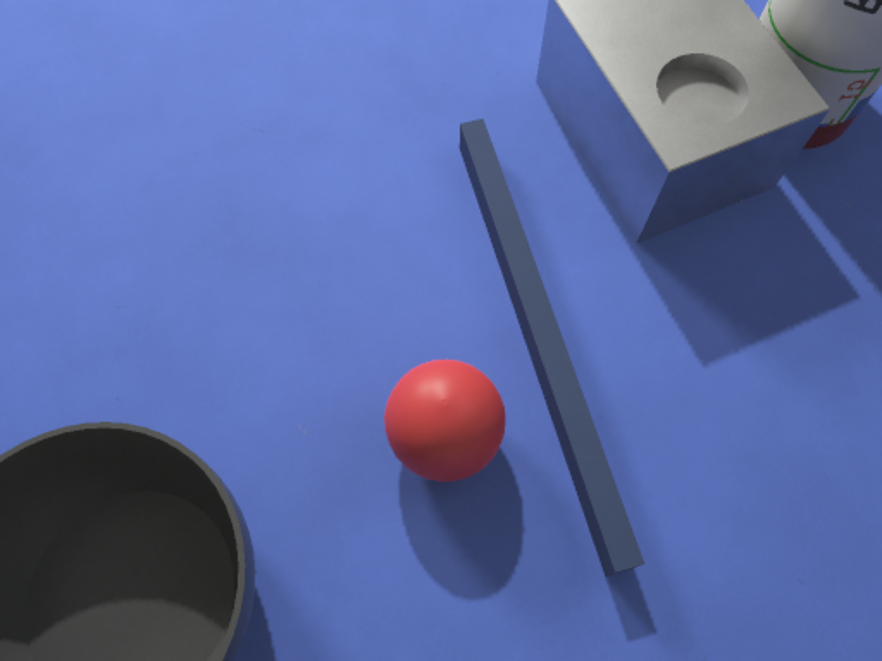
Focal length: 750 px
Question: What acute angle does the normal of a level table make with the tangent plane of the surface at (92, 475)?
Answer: 26 deg

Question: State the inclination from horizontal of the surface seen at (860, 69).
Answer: 90 deg

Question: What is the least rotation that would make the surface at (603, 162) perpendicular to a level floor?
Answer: 0 deg

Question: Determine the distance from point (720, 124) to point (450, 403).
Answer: 0.137m

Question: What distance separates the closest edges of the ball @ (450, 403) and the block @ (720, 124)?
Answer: 0.089m

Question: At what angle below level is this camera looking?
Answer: 67 deg

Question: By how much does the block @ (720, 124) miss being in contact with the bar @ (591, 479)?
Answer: 0.036m

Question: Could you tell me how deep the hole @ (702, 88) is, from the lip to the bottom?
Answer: 0.007m

